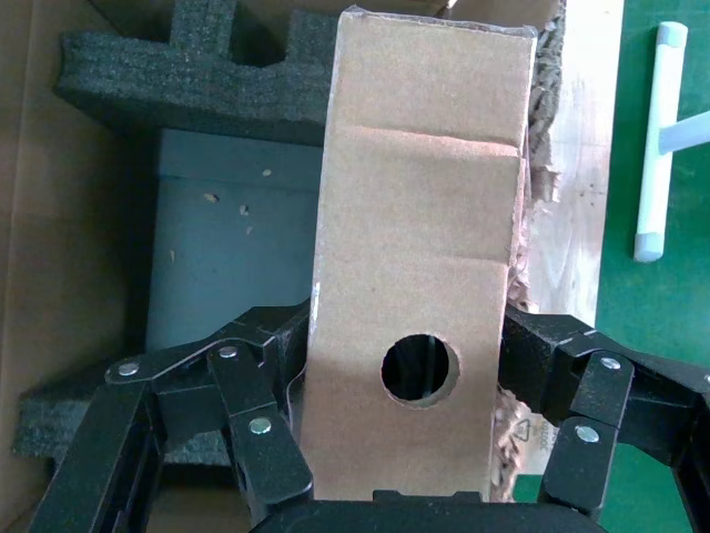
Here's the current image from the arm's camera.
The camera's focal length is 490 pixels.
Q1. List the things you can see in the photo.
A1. Black gripper fingers, a brown cardboard piece, an open cardboard box, dark foam, a gray-blue object, a white tubular object and a green surface.

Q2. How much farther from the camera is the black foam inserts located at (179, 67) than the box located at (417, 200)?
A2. approx. 22.9 cm

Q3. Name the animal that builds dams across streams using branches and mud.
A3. The beaver

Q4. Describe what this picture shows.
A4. A black gripper holds a piece of brown cardboard with a hole in it, above an open cardboard box containing dark foam and a gray-blue object, with a green surface to the right.

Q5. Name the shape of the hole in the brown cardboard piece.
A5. Round

